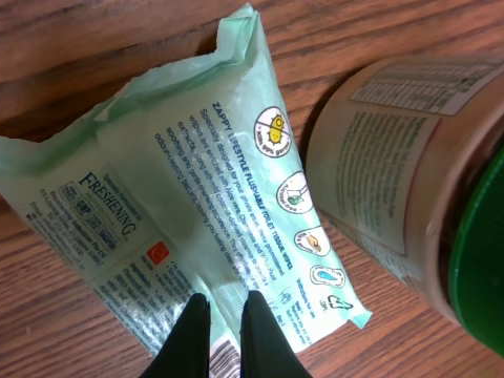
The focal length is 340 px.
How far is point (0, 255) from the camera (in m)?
0.105
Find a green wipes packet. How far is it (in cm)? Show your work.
Pixel: (160, 192)
Opposite edges: (64, 260), (300, 167)
Span in the image = √((300 - 64)² + (260 - 167)²) = 254 px
True span ≈ 6.6 cm
Distance = focal length × true span / span in the image = 340 × 6.6 / 254 = 8.8 cm
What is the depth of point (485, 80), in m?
0.070
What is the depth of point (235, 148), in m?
0.083
